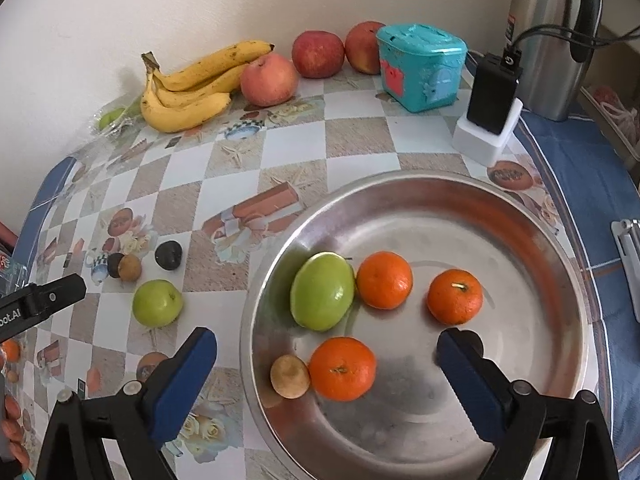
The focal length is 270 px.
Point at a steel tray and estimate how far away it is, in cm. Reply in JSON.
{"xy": [549, 259], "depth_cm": 14.9}
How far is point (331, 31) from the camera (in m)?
0.323
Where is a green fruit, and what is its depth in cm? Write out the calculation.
Position in the image: (322, 292)
Edges: (304, 328), (340, 256)
Span in pixels = sqrt((340 - 304)**2 + (328 - 256)**2) = 80 px
Real span ~ 5.0 cm
Distance = focal length * real span / span in pixels = 270 * 5.0 / 80 = 16.9 cm
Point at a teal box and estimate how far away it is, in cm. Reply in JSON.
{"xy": [420, 67], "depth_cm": 20.8}
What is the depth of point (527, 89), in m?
0.235
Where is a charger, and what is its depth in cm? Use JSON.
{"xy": [491, 98], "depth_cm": 17.1}
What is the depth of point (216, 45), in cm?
32.9
